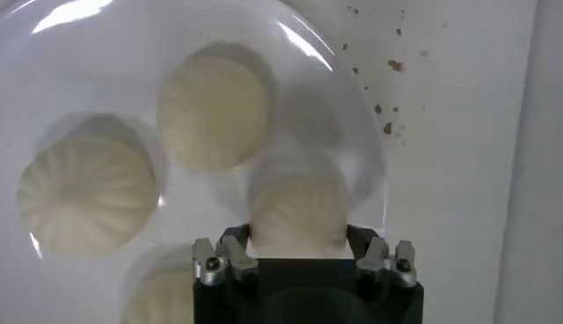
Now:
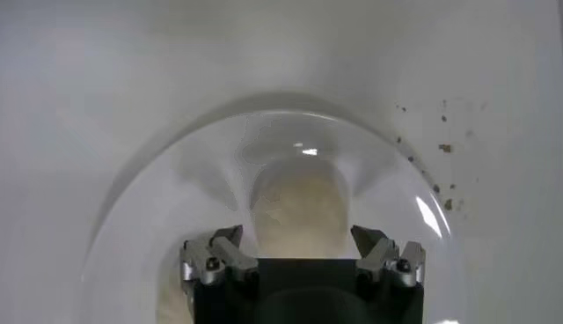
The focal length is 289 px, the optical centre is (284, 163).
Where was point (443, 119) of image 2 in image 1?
[398, 32]
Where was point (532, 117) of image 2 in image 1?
[492, 48]
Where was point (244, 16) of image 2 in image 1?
out of view
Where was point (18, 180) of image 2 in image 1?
out of view
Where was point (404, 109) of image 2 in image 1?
[356, 11]
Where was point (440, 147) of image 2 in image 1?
[389, 63]
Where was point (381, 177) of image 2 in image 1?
[316, 81]
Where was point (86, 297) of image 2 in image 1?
out of view
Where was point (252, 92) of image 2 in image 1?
out of view
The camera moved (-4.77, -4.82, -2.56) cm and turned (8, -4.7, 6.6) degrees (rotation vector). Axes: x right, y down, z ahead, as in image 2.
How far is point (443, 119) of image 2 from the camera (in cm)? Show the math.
Match in image 1: (398, 32)
Lens distortion: small
Corrected for the turn = (398, 32) rotated by (-8, 4.7, -6.6) degrees = (406, 61)
Disparity in y = 61 - 119 = -58 px
Pixels from centre = 61 - 163 = -102 px
Depth = (focal length × move down - pixels from centre × move ahead) / disparity = (289 × (-4.82) - (-102) × (-2.56)) / (-58) = (-1392.98 - 261.12) / (-58) = -1654.1 / (-58) = 28.5 cm
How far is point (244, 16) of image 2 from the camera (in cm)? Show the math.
Match in image 1: out of view, so can't triangulate
Estimated depth ≈ 26.0 cm
